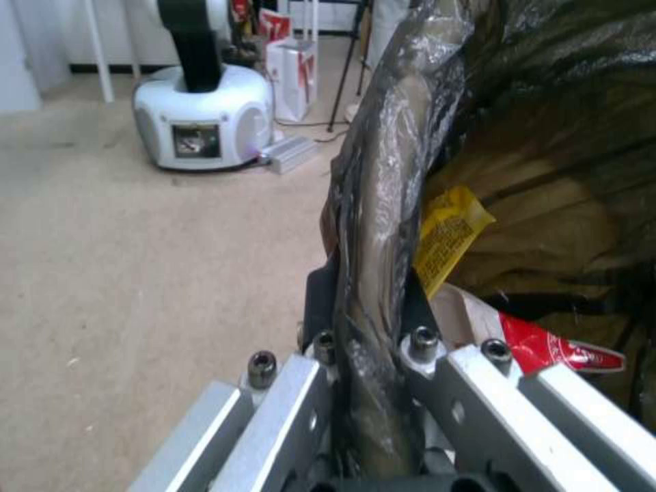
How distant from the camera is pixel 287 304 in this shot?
2.667ft

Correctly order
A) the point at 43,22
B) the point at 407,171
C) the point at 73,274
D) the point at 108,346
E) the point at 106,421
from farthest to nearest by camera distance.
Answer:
the point at 43,22
the point at 73,274
the point at 108,346
the point at 106,421
the point at 407,171

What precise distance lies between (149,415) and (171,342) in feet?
0.454

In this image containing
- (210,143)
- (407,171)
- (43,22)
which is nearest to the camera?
(407,171)

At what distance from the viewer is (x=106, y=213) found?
102.9 cm

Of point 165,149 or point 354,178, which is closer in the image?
point 354,178

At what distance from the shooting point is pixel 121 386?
0.635m

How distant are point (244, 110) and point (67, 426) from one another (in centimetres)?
86.9

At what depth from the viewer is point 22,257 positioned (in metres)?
0.869

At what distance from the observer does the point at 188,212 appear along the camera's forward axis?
106.0 cm

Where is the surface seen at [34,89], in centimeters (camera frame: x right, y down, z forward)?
(-141.0, -57.1, 159.2)

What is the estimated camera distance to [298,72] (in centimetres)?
154.1

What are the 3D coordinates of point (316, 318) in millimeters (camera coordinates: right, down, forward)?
(-4, 18, 118)

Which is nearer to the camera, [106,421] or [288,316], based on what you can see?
[106,421]

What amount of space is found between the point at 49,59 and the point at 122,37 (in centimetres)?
39.1

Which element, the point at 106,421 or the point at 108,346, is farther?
the point at 108,346

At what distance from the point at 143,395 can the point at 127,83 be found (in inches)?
72.56

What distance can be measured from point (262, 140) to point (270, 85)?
0.186m

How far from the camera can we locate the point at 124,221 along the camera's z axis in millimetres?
1005

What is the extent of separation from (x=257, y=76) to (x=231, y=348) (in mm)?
871

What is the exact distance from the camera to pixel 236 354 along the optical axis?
703mm

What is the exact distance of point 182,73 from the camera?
4.158 ft

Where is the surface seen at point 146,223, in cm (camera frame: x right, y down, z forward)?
(-54.7, -5.7, 100.6)
